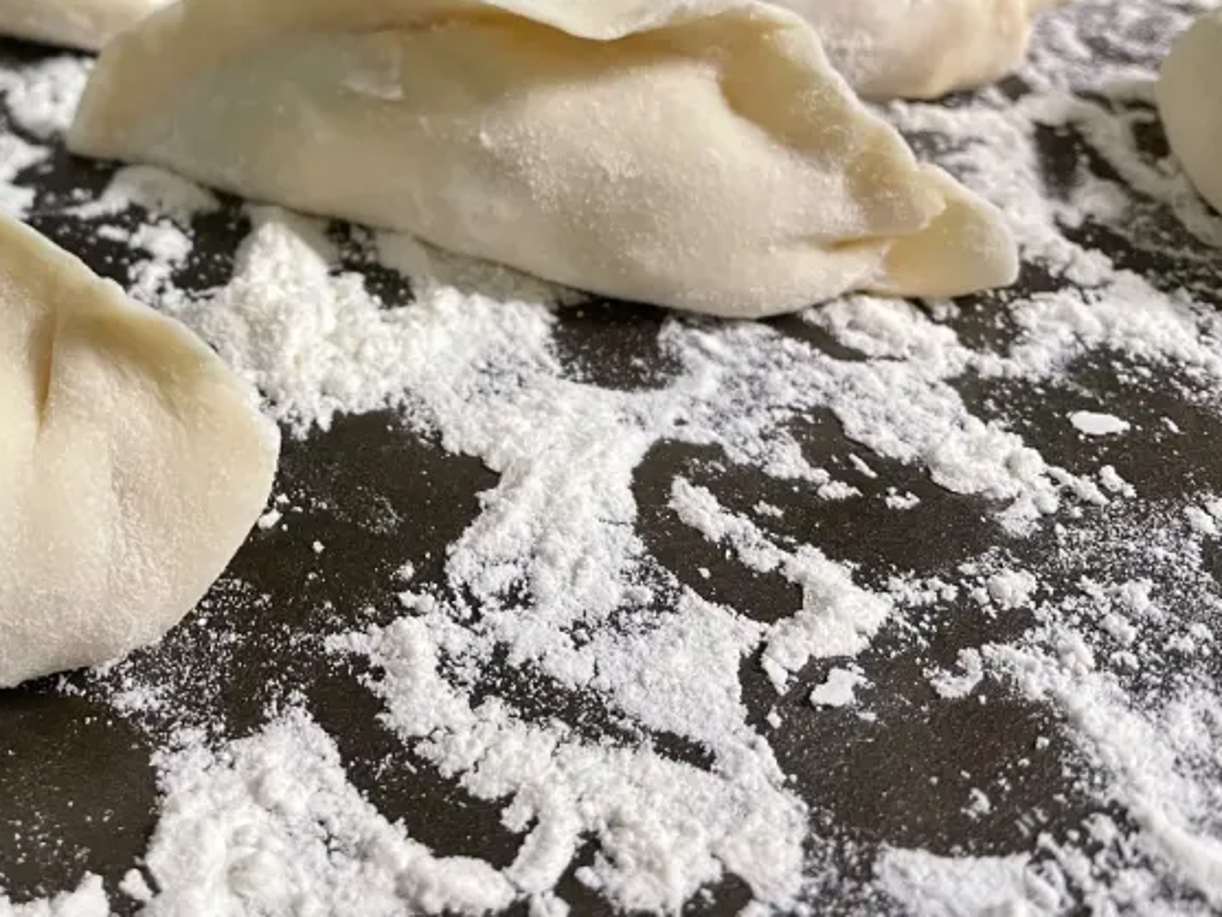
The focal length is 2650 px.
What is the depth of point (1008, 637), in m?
0.219
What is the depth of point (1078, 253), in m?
0.267
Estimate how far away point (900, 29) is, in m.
0.285
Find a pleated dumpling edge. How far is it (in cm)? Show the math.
Position in the image: (542, 132)
Opposite edges: (108, 47), (1003, 224)
Span in pixels = √((1003 − 108)² + (224 − 47)²) = 912 px
Real span ≈ 8.8 cm
Depth = focal length × real span ÷ span in pixels = 2650 × 8.8 ÷ 912 = 25.6 cm
